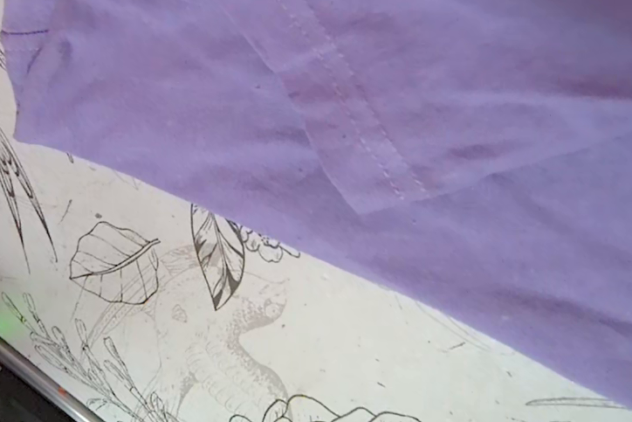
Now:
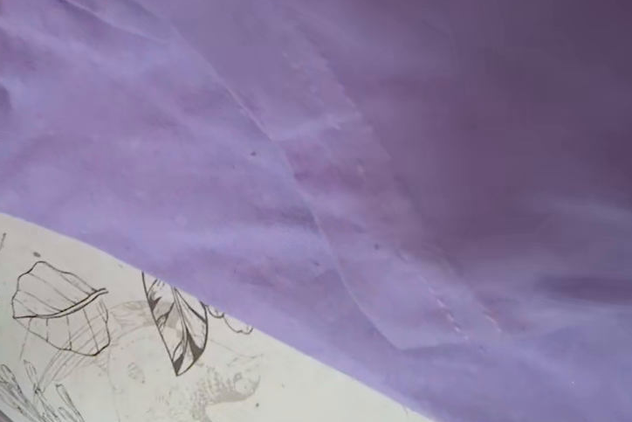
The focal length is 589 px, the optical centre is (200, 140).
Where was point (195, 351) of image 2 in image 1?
[233, 285]
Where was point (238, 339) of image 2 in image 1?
[270, 268]
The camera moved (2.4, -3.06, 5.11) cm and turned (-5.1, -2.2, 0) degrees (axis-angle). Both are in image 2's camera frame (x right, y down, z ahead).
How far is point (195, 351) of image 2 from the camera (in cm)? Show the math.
In image 1: (233, 285)
Lens distortion: small, but non-square pixels can throw off triangulation
Depth by eye ≈ 19.0 cm
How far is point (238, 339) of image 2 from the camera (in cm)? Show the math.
In image 1: (270, 268)
Lens distortion: small, but non-square pixels can throw off triangulation
Depth by eye ≈ 17.8 cm
